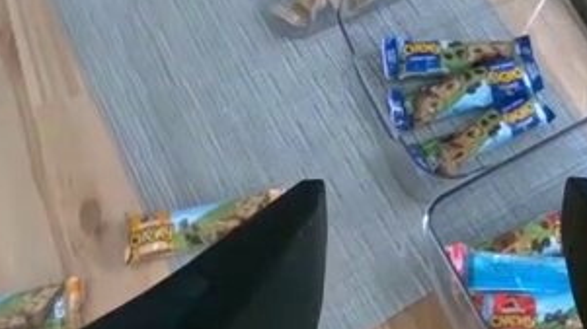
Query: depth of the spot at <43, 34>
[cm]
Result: 59.6 cm or so.
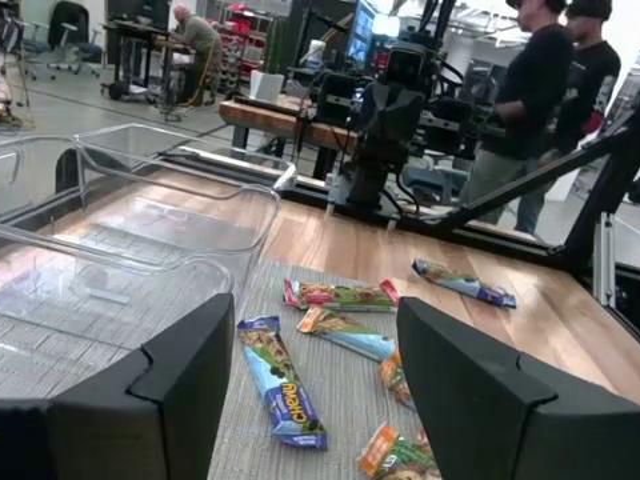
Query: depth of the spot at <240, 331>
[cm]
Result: 35.2 cm or so.
